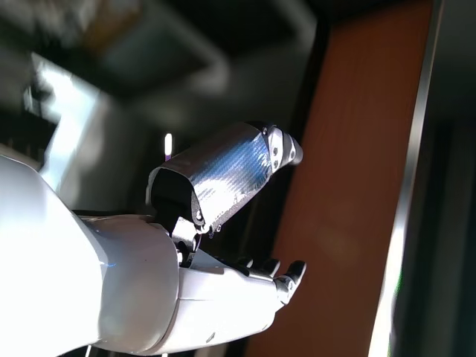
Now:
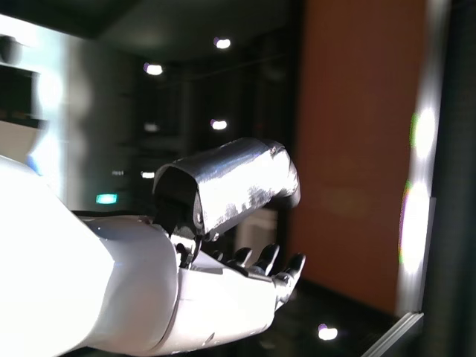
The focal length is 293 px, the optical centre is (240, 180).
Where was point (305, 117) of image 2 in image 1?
[287, 221]
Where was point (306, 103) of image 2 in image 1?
[291, 208]
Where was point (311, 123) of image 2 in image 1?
[291, 228]
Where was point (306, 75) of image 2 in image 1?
[296, 184]
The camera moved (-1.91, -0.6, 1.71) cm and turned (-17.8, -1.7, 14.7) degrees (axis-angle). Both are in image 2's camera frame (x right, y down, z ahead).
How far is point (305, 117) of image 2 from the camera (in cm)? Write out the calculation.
Match in image 1: (287, 221)
Lens distortion: small
With the camera's turn undone = (287, 221) rotated by (17.8, 1.7, -14.7) degrees = (294, 115)
Disparity in x = 294 - 305 = -11 px
Pixels from centre = 294 - 240 = 54 px
Depth = (focal length * move right - pixels from centre * move ahead) / disparity = (293 * (-1.91) - 54 * 1.71) / (-11) = (-559.63 - 92.34) / (-11) = -651.97 / (-11) = 59.3 cm
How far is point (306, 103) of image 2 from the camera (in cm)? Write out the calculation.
Match in image 1: (291, 208)
Lens distortion: small
With the camera's turn undone = (291, 208) rotated by (17.8, 1.7, -14.7) degrees = (295, 101)
Disparity in x = 295 - 306 = -11 px
Pixels from centre = 295 - 240 = 55 px
Depth = (focal length * move right - pixels from centre * move ahead) / disparity = (293 * (-1.91) - 55 * 1.71) / (-11) = (-559.63 - 94.05) / (-11) = -653.68 / (-11) = 59.4 cm
